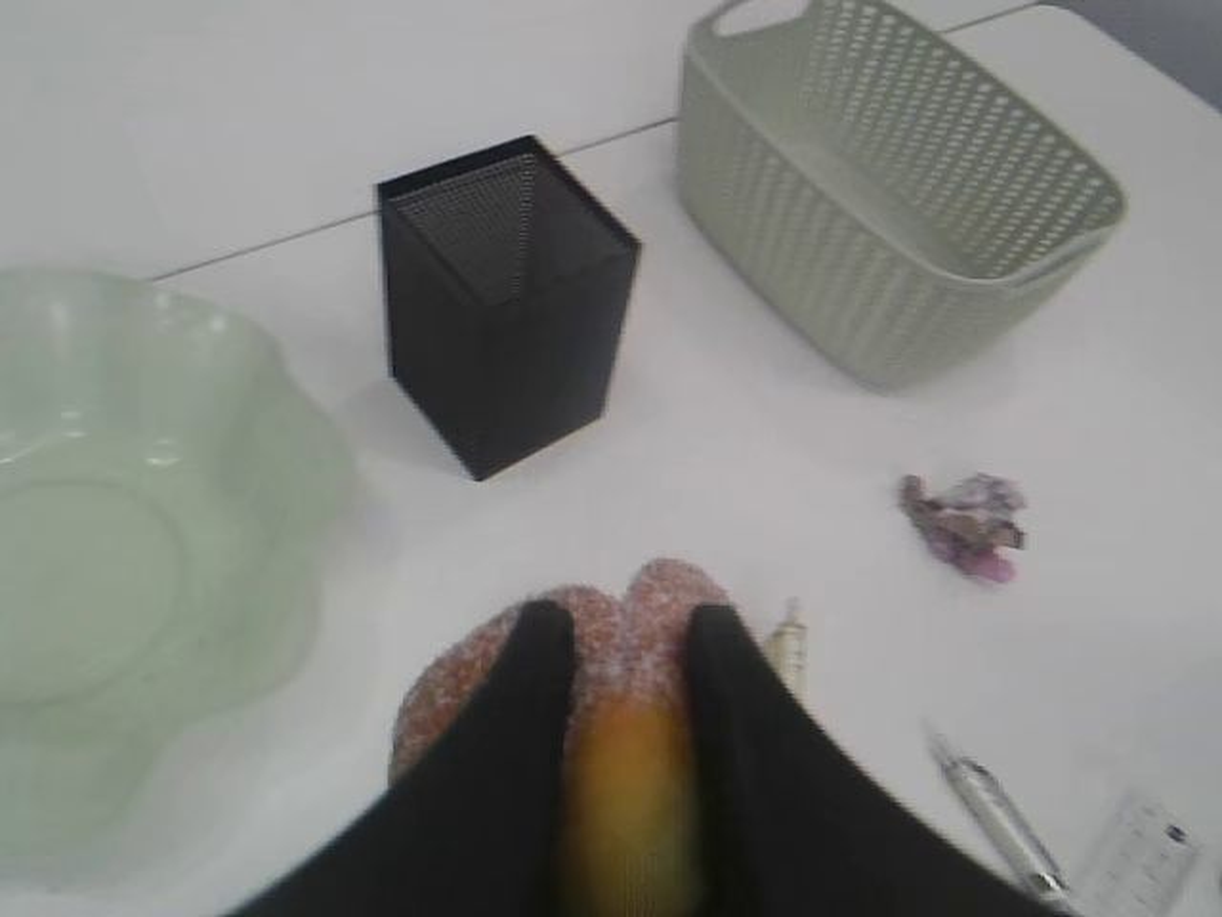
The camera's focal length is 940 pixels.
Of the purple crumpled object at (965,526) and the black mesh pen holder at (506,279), the black mesh pen holder is taller.
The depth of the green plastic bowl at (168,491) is 37cm.
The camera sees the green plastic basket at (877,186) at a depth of 56cm.
